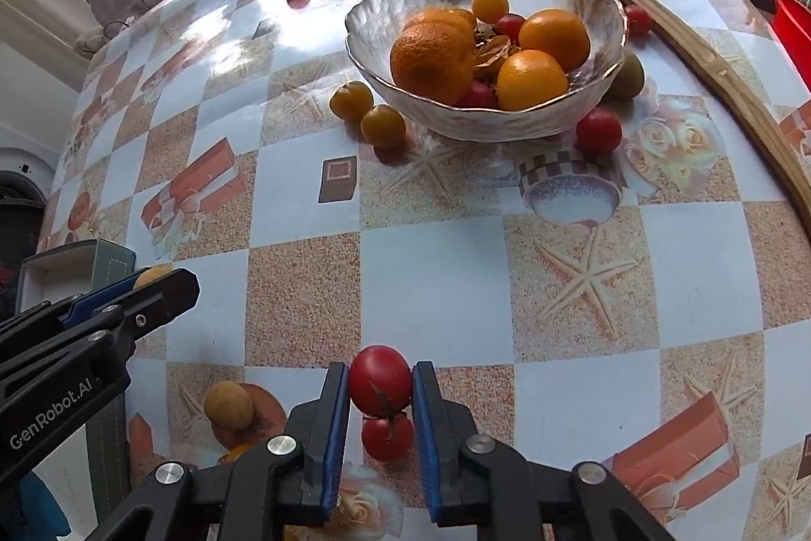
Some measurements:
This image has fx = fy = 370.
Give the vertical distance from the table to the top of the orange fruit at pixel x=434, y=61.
6 centimeters
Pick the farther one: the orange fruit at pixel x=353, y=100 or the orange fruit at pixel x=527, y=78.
The orange fruit at pixel x=353, y=100
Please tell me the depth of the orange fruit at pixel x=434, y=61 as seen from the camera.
12 centimeters
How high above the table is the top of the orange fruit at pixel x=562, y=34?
4 centimeters
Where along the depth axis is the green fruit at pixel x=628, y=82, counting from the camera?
13 centimeters
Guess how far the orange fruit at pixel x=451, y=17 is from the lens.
15 centimeters
